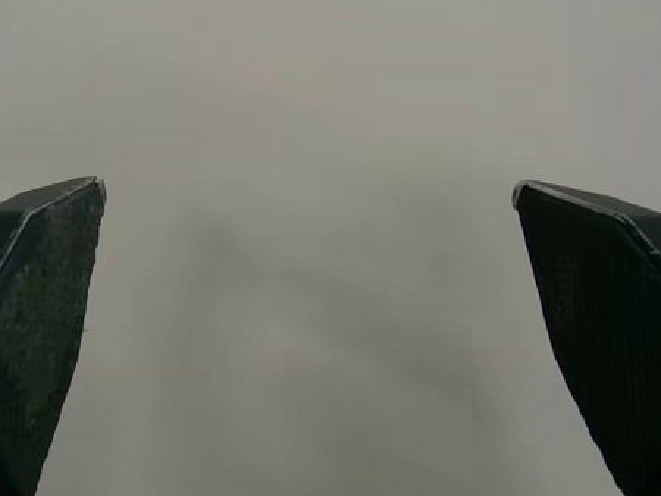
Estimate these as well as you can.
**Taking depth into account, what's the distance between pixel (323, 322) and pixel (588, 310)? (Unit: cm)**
5.8cm.

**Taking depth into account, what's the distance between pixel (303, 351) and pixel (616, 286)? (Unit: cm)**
6.4cm.

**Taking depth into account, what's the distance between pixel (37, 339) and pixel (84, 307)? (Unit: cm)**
1.7cm.

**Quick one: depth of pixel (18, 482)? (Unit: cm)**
6.3cm.

